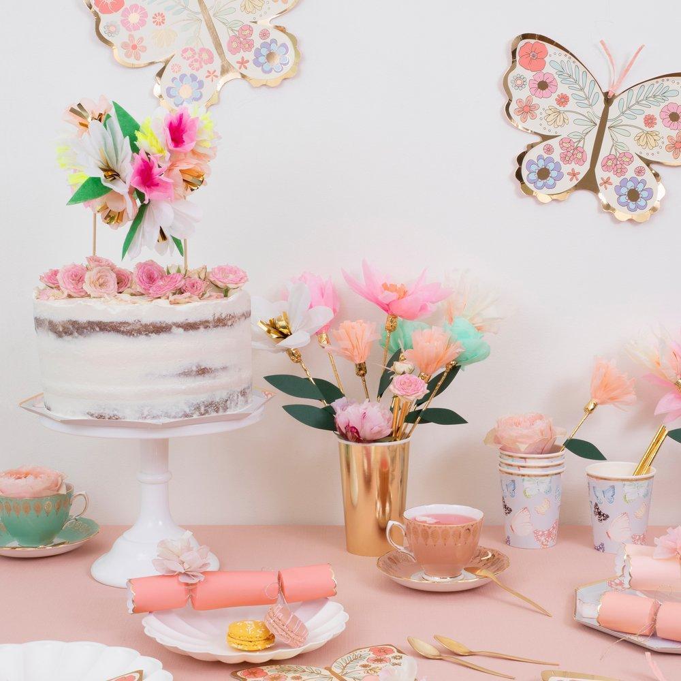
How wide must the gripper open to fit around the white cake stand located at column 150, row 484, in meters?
0.28 meters

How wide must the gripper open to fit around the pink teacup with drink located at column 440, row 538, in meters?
0.10 meters

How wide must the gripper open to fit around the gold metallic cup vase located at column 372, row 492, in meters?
0.08 meters

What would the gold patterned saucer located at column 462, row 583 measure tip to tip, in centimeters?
14 centimeters

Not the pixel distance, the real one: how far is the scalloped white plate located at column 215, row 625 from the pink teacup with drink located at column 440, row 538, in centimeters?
26 centimeters

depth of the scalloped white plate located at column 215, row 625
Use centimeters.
131 centimeters

